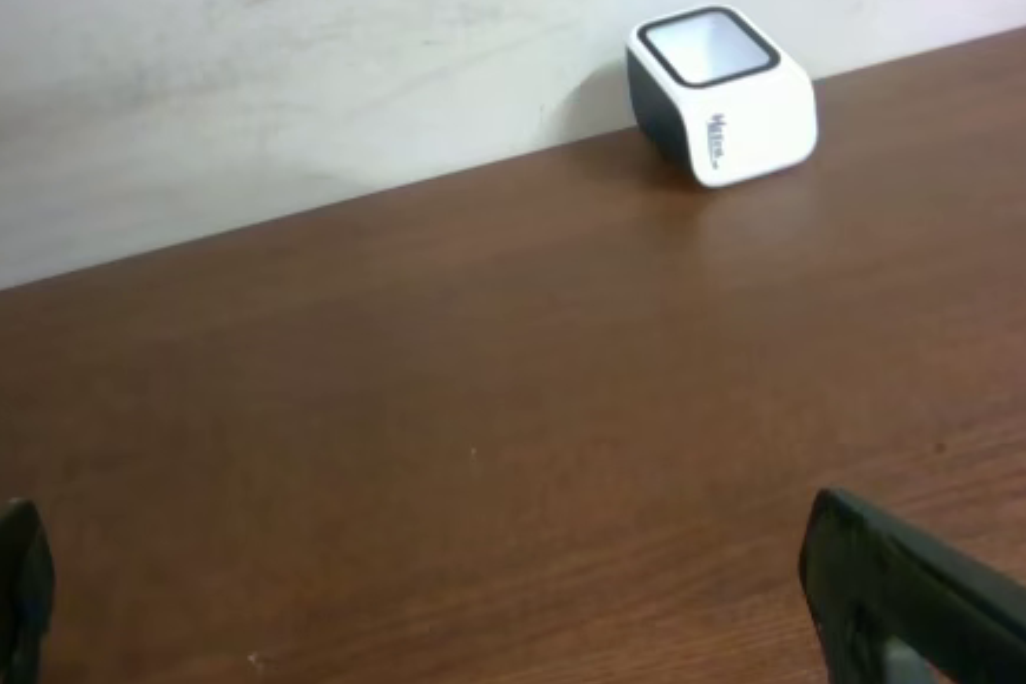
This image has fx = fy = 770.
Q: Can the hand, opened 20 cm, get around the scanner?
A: yes
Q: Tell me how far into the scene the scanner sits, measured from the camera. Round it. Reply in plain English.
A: Along the camera's viewing axis, the scanner is 49 cm out.
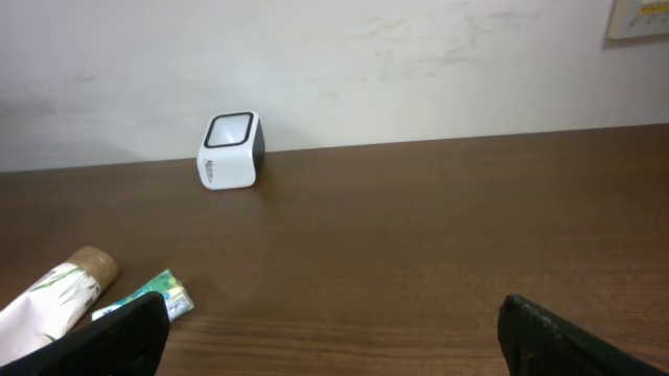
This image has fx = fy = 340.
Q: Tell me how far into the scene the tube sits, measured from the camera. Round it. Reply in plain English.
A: Along the camera's viewing axis, the tube is 31 cm out.
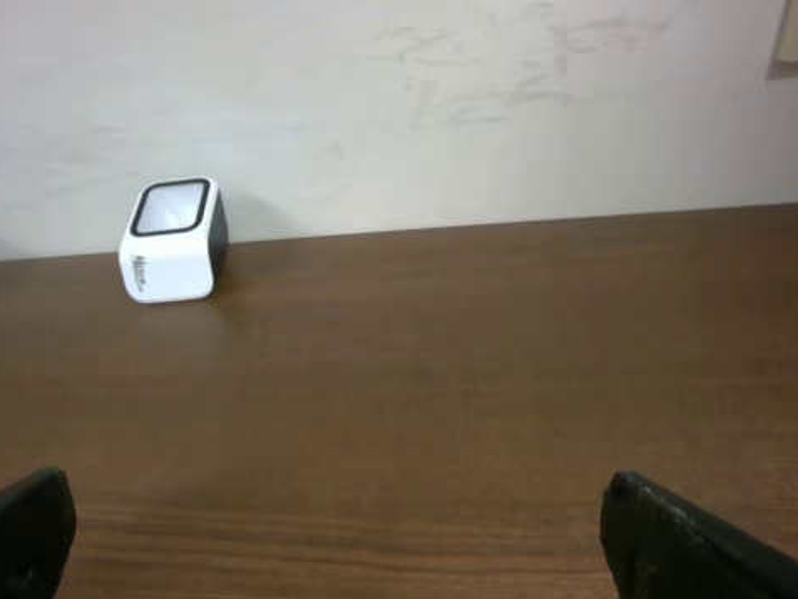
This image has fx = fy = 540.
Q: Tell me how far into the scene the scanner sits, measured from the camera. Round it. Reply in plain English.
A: Along the camera's viewing axis, the scanner is 52 cm out.
